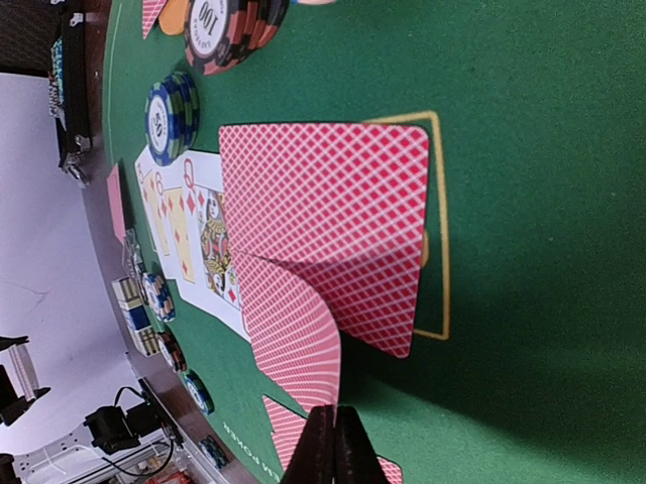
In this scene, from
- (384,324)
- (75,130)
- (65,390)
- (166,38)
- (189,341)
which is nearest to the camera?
(384,324)

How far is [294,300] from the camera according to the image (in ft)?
0.380

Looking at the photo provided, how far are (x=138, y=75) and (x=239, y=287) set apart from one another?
0.155 meters

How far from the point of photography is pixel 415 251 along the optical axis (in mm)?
81

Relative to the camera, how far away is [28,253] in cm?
53.3

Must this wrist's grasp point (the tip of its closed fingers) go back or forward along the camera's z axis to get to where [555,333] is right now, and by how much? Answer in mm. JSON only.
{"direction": "back", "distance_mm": 32}

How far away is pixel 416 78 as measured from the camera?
6.7cm

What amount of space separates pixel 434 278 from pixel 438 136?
0.033 meters

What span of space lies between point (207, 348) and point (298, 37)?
0.192 meters

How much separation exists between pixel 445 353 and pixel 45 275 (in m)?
0.803

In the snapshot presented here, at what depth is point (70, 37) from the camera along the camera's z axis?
12.32 inches

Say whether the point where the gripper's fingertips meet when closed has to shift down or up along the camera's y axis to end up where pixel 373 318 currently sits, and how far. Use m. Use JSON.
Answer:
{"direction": "up", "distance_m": 0.032}

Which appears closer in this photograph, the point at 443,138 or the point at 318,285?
the point at 443,138

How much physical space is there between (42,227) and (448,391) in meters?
0.791

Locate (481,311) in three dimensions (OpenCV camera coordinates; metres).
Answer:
(0.035, 0.016, 0.072)

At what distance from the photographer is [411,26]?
6.4cm

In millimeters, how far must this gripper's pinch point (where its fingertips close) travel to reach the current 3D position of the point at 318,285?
44

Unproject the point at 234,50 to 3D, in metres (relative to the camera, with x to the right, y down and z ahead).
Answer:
(-0.028, -0.057, 0.090)

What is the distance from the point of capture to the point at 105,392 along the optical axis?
26.67 inches

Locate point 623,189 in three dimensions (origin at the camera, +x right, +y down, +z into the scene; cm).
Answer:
(5.3, -0.9, 4.5)

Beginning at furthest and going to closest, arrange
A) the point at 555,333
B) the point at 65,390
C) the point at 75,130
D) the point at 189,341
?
the point at 65,390
the point at 75,130
the point at 189,341
the point at 555,333

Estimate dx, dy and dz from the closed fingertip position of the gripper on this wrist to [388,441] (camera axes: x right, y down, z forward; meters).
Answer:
(0.020, 0.018, 0.016)

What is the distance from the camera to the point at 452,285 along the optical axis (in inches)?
2.99

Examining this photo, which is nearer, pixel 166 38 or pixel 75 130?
pixel 166 38

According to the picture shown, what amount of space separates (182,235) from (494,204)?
16.5 cm

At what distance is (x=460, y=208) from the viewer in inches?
2.74

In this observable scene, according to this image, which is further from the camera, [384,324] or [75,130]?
[75,130]
